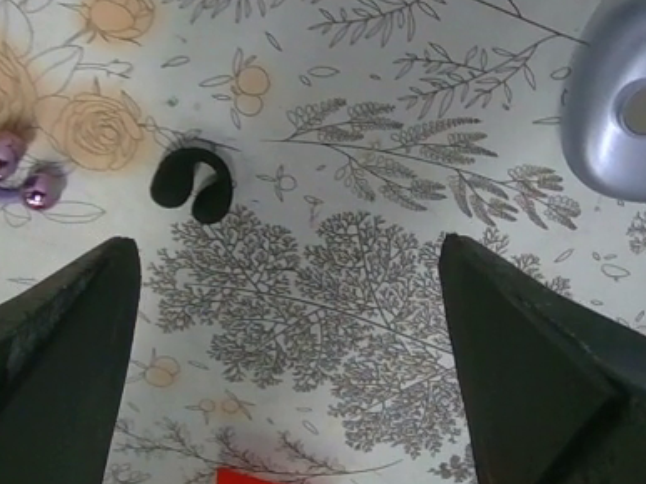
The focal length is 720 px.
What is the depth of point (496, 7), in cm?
21.9
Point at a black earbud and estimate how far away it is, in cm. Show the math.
Position in the image: (174, 179)
Opposite edges: (159, 166), (231, 198)
Apparent size = sqrt((231 - 159)^2 + (198 - 166)^2) = 79 px
Actual size: about 2.5 cm
Distance from the camera = focal length * actual size / apparent size = 720 * 2.5 / 79 = 22.8 cm
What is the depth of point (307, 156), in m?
0.237
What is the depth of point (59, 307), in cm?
10.1
